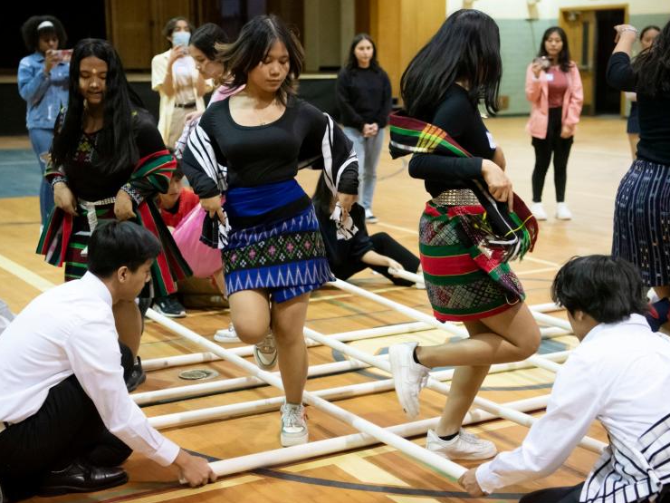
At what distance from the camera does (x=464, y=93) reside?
3.09 metres

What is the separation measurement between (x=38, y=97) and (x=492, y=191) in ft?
17.5

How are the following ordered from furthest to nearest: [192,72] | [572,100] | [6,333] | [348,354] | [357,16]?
[357,16] > [572,100] > [192,72] > [348,354] > [6,333]

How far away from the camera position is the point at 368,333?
5173mm

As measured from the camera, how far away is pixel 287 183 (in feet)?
11.5

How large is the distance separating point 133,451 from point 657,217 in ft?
7.05

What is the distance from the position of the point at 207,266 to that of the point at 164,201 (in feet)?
2.15

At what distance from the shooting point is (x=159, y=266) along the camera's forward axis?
4148mm

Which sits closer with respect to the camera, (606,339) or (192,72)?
(606,339)

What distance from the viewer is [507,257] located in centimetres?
316

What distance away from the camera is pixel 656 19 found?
18713 mm

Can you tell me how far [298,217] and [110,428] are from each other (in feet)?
3.40

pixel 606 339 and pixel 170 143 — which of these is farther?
pixel 170 143

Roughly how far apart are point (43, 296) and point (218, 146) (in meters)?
0.81

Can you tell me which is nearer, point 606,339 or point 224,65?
point 606,339

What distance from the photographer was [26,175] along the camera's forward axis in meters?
12.3

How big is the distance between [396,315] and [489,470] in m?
3.03

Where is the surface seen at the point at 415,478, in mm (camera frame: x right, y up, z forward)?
(278, -786, 3391)

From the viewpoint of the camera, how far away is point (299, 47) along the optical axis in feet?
11.5

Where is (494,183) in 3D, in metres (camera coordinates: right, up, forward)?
(0.49, 0.21, 2.96)

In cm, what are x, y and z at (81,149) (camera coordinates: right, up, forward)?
(-104, 42, 402)

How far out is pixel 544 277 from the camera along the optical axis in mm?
6590

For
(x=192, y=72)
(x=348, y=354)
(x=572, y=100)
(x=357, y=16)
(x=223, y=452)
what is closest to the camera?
(x=223, y=452)
